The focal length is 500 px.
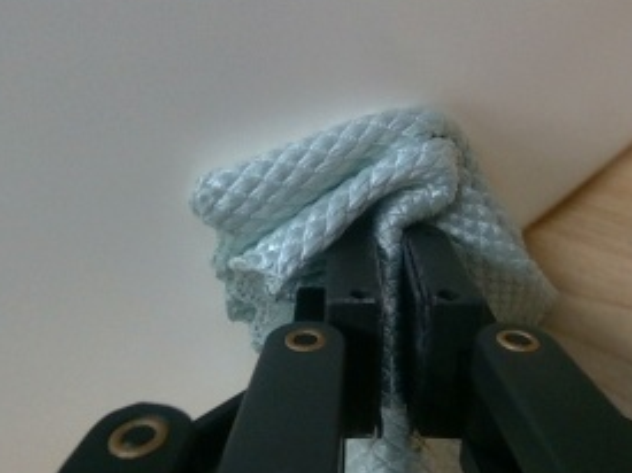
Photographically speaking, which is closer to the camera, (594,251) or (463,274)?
(463,274)

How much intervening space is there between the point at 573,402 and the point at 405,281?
0.120 ft

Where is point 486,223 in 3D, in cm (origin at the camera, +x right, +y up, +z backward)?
(3.5, 0.3, -10.1)

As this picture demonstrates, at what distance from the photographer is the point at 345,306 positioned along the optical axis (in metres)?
0.076

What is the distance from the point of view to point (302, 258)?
9.2cm

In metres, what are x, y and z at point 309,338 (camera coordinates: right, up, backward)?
(-0.001, -0.015, -0.073)

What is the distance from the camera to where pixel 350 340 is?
0.252 feet

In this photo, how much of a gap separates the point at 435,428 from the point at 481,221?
4.3cm

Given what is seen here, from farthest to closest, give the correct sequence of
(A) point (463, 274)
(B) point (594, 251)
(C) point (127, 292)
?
(B) point (594, 251)
(C) point (127, 292)
(A) point (463, 274)

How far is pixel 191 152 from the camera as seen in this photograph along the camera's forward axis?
93 millimetres

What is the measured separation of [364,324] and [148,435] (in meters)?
0.033

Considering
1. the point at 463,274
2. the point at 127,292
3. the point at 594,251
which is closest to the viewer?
the point at 463,274

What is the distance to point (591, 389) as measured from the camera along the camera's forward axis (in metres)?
0.060

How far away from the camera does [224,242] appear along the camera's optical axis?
0.322 feet

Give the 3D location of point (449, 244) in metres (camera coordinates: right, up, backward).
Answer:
(0.024, -0.001, -0.091)

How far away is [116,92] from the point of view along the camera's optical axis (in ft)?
0.302

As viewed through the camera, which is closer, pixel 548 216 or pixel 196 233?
pixel 196 233

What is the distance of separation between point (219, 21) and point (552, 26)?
0.061 metres

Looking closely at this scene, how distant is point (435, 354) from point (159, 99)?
0.202 feet

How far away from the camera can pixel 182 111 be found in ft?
0.289

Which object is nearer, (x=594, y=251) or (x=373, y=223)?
(x=373, y=223)

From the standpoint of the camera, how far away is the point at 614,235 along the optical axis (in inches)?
5.45

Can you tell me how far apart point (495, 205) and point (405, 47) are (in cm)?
3.8
